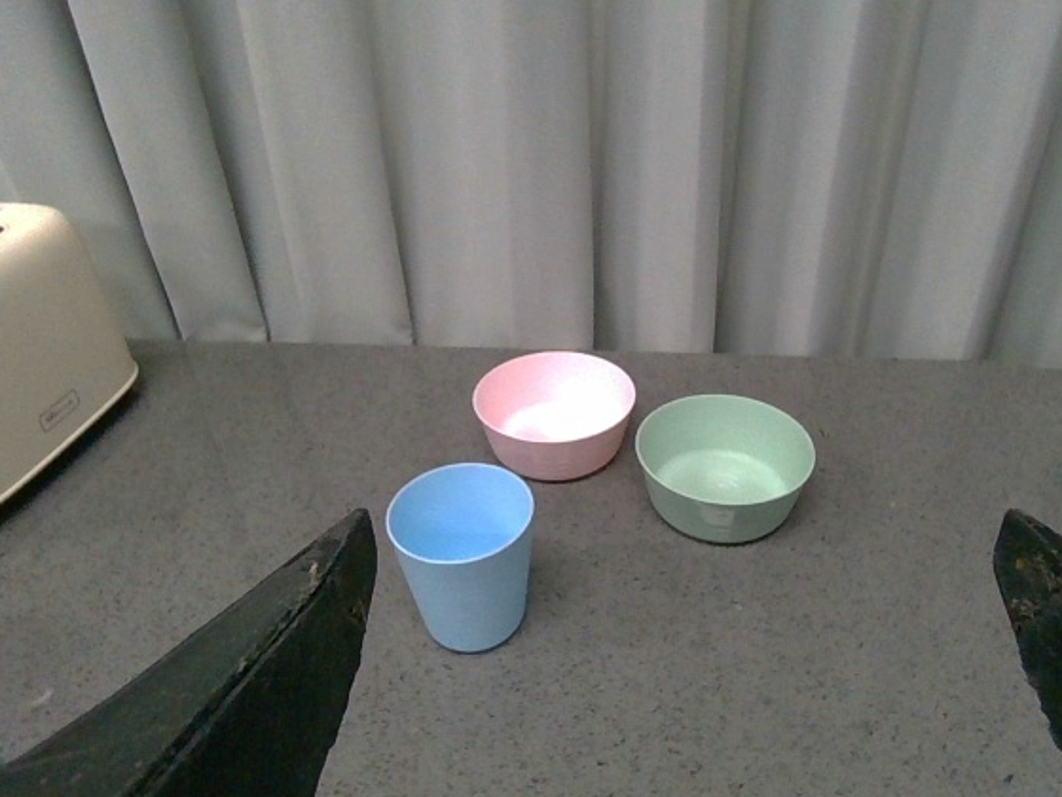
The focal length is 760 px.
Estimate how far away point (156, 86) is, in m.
0.583
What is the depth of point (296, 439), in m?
0.592
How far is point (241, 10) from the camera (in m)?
0.545
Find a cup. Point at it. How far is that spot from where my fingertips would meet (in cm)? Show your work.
Where the fingertips would meet: pixel (667, 530), depth ≈ 10.0 cm
Cup: pixel (461, 517), depth ≈ 44.3 cm
Ahead = object depth - fingertip depth = 44.3 - 10.0 = 34.3 cm
Right of the fingertips ≈ -9.4 cm
Down from the fingertips ≈ 7.0 cm
Distance = √(ahead² + right² + down²) = √(34.3² + (-9.4)² + 7.0²) = 36.2 cm
